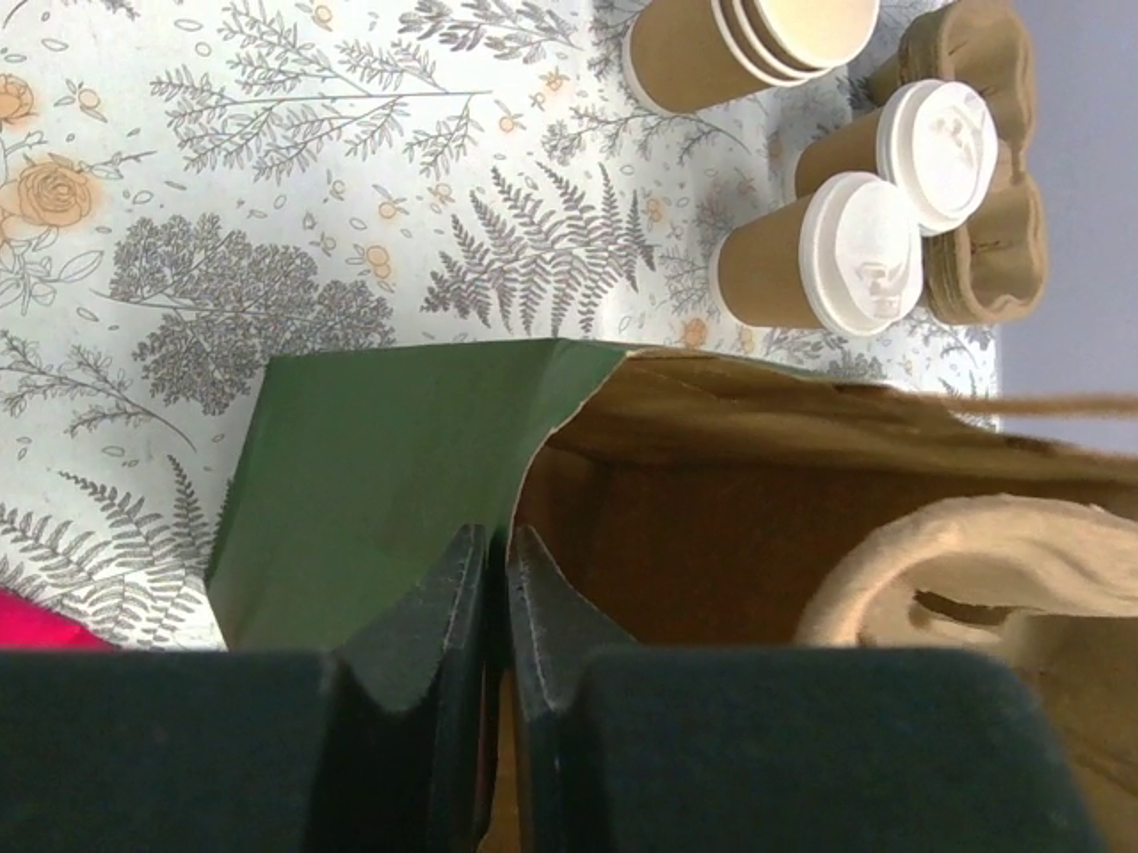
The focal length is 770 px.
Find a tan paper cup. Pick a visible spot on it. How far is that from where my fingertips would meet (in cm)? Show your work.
Where the fingertips would meet: pixel (499, 531), depth ≈ 14.9 cm
Tan paper cup: pixel (818, 265), depth ≈ 40.3 cm
Forward = object depth - fingertip depth = 40.3 - 14.9 = 25.4 cm
Right of the fingertips ≈ 16.5 cm
Down from the fingertips ≈ -10.8 cm
Distance = sqrt(forward^2 + right^2 + down^2) = sqrt(25.4^2 + 16.5^2 + (-10.8)^2) = 32.2 cm
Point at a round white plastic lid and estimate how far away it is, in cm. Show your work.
Location: (859, 230)
Opposite edges: (860, 173), (860, 336)
Size in the image = 336 - 173 = 163 px
Real size ≈ 8.7 cm
Depth = focal length * real size / size in the image = 770 * 8.7 / 163 = 41.1 cm
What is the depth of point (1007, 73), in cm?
53.0
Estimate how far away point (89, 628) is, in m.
0.327
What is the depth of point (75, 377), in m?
0.322
